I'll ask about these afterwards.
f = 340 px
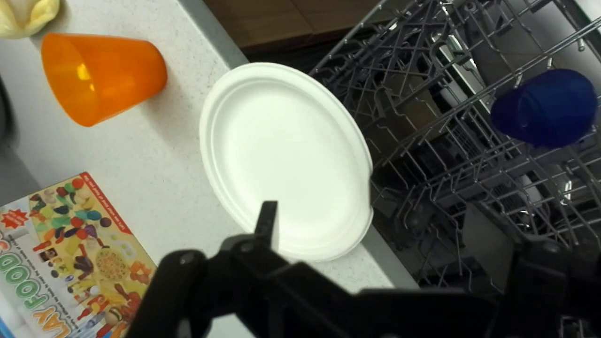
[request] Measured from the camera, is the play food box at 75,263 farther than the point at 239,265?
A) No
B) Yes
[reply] B
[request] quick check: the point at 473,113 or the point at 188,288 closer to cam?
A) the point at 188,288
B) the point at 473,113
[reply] A
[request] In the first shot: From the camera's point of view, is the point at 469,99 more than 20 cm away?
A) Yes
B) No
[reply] A
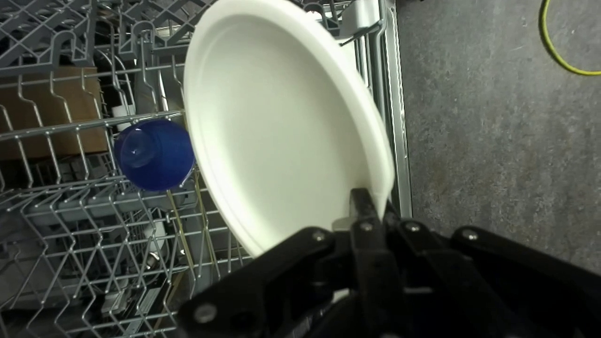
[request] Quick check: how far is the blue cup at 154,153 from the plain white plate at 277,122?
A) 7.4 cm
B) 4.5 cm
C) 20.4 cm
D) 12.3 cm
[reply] C
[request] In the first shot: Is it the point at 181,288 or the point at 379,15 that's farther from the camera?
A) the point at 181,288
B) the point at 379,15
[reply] B
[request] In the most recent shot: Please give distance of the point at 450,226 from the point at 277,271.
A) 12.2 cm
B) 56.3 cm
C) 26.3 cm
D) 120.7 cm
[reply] D
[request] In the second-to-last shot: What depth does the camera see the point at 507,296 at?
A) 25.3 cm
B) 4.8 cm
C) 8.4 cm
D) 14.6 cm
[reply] C
